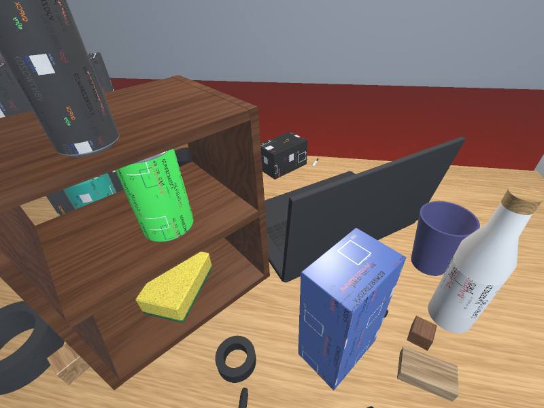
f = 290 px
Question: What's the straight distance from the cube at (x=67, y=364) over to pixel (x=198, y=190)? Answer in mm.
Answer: 285 mm.

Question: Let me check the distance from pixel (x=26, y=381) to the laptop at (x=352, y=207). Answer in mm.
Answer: 506 mm.

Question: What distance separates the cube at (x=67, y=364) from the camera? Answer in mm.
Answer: 377 mm.

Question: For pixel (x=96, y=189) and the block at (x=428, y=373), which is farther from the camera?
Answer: Pixel (x=96, y=189).

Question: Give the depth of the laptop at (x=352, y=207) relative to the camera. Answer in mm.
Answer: 432 mm.

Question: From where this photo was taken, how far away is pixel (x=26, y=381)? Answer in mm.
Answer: 388 mm.

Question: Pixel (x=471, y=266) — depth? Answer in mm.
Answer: 350 mm.

